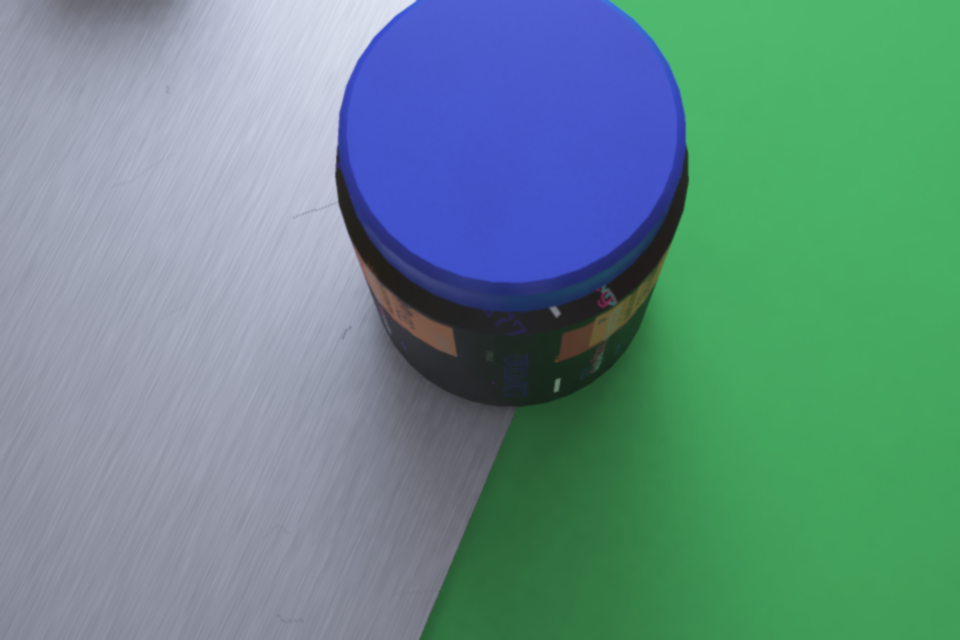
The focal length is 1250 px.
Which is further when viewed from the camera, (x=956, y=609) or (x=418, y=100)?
(x=956, y=609)

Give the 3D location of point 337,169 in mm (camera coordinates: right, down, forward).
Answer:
(-30, -32, 261)

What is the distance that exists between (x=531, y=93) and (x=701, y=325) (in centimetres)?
11.3

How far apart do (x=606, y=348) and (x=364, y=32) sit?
0.418 feet

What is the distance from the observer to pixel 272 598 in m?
0.32

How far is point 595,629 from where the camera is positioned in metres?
0.31

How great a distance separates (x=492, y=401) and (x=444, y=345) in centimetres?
4.8

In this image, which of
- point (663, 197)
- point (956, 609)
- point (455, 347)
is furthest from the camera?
point (956, 609)

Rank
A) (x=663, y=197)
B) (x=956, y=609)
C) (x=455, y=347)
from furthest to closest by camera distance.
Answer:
(x=956, y=609) > (x=455, y=347) > (x=663, y=197)

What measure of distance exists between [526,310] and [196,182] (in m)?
0.14

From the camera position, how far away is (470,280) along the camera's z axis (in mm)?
234

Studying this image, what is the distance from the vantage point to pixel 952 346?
0.33 metres

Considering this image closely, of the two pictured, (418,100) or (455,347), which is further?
(455,347)

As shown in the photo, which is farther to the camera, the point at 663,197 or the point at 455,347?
the point at 455,347

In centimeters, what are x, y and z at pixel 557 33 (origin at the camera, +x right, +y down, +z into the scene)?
(1.5, -5.7, 24.7)

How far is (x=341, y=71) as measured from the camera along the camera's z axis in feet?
1.16

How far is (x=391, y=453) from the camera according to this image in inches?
12.80

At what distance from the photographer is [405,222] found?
0.778 feet

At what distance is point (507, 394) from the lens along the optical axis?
307 mm

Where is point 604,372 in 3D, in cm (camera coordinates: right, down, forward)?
(3.2, 1.4, 32.2)

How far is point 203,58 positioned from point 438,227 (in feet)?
0.49

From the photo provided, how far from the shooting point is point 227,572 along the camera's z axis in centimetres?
31.8

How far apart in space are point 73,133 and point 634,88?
0.593 ft
